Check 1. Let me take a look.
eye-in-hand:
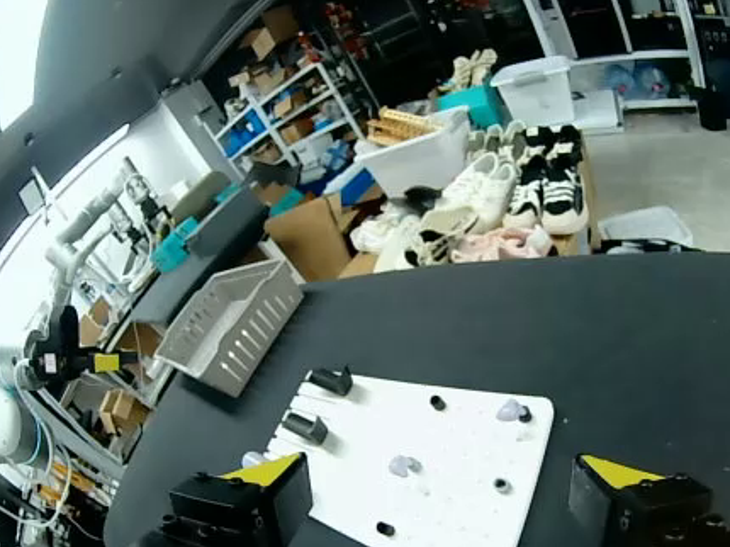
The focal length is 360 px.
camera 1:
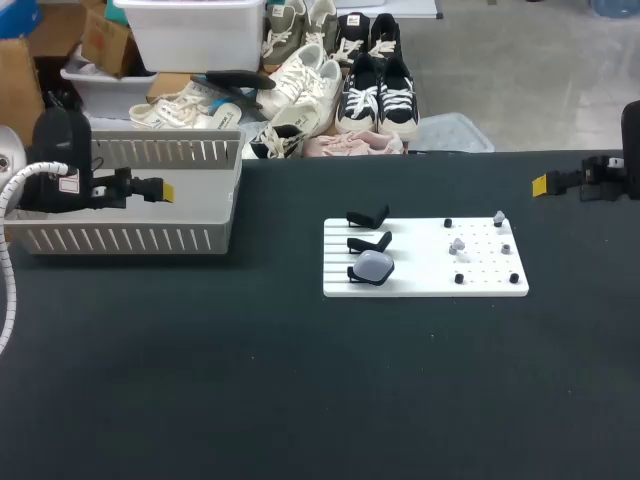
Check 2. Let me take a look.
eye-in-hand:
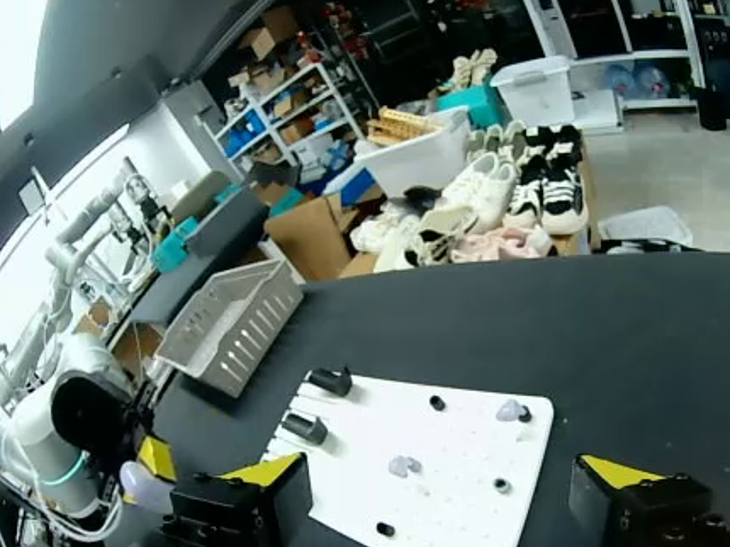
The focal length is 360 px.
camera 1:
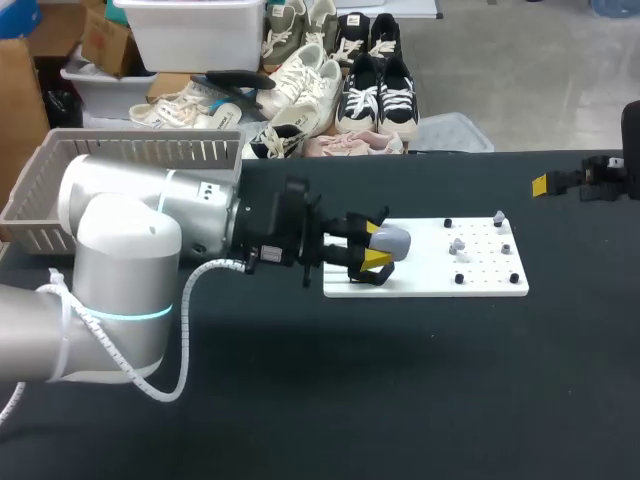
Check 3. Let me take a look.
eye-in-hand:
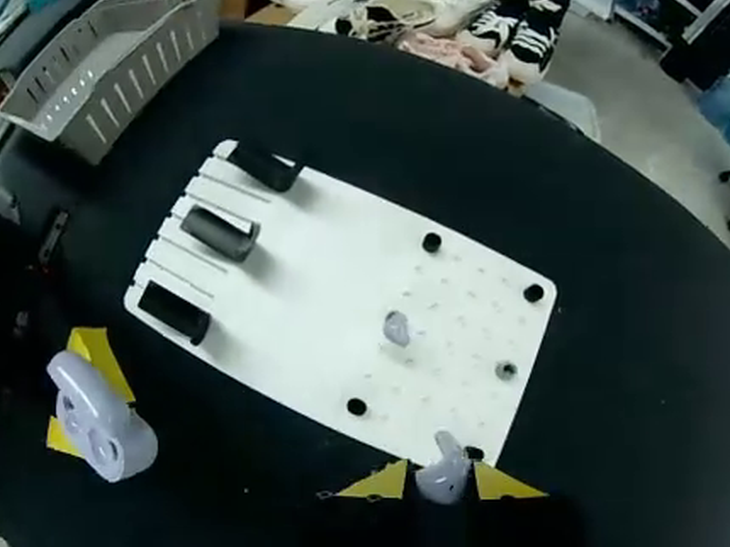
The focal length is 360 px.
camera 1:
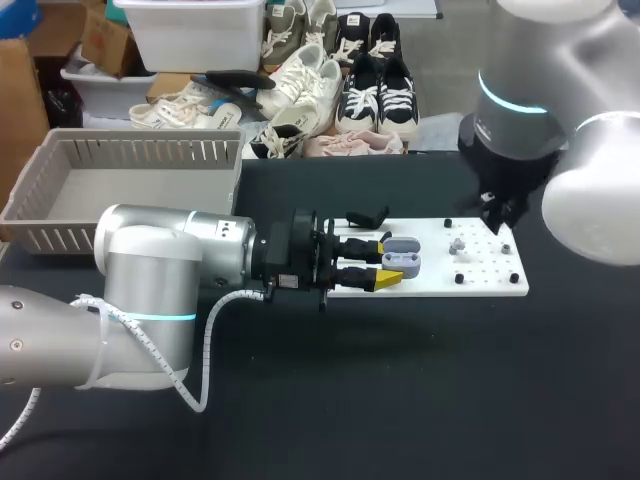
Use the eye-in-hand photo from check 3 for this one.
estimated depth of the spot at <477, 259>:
24.5 cm
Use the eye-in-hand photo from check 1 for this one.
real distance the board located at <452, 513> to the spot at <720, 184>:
213.5 cm
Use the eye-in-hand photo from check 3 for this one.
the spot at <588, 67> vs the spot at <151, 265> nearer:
the spot at <151, 265>
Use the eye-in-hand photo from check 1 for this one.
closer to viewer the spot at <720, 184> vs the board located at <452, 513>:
the board located at <452, 513>
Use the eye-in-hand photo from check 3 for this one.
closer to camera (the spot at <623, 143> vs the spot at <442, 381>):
the spot at <442, 381>
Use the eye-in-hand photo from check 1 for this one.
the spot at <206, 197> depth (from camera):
346.6 cm
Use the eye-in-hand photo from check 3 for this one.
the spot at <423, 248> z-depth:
24.7 cm
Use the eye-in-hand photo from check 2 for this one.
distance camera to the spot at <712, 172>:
124.9 cm
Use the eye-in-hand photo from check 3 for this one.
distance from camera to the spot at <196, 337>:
20.3 cm
